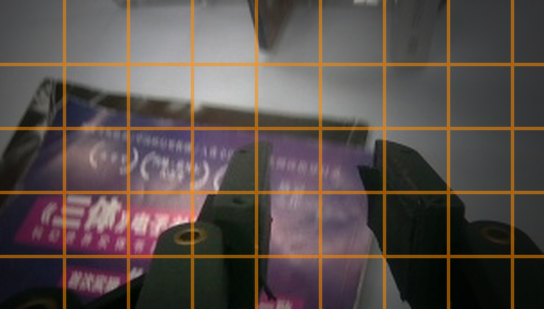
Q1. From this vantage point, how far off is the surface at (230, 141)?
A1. 191 millimeters

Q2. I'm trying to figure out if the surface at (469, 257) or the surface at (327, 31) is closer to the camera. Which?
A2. The surface at (469, 257)

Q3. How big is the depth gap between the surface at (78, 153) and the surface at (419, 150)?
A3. 30 millimeters

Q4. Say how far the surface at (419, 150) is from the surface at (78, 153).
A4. 176 millimeters

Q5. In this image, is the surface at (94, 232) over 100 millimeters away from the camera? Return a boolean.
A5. True

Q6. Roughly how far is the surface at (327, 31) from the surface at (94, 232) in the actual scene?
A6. 168 millimeters

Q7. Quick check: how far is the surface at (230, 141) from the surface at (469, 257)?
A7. 140 millimeters

